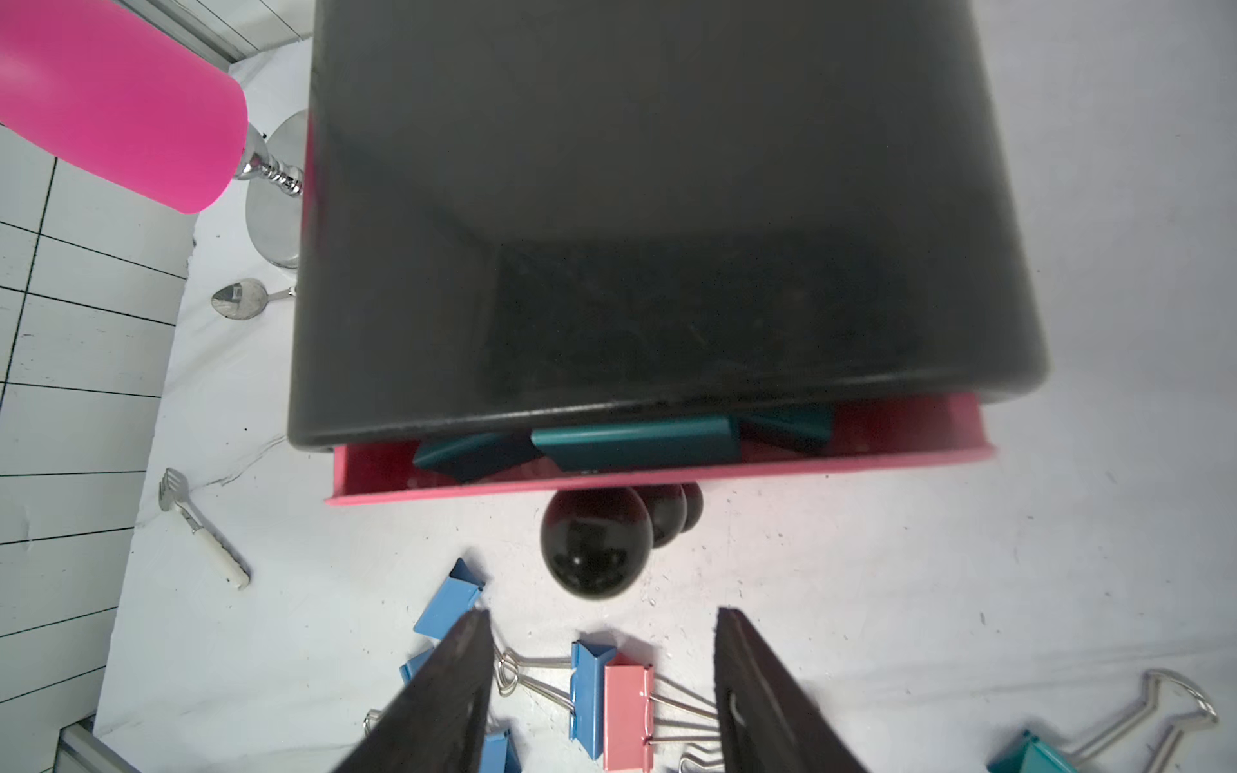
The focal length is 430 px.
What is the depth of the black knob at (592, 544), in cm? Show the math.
True span ≈ 3.0 cm
Opposite edges: (541, 547), (653, 541)
Apparent span = √((653 - 541)² + (547 - 541)²) = 112 px
Distance = focal length · true span / apparent span = 430 · 3.0 / 112 = 11.5 cm
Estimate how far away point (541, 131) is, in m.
0.108
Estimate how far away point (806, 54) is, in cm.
9.2
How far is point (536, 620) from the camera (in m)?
0.278
